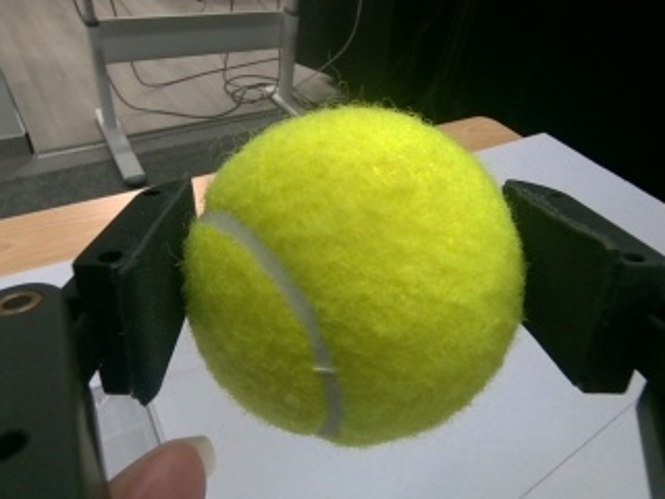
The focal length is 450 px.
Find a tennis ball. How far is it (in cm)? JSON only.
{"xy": [352, 256], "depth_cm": 7.6}
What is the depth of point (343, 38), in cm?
189.4
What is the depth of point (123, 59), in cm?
159.7
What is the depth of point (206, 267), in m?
0.088
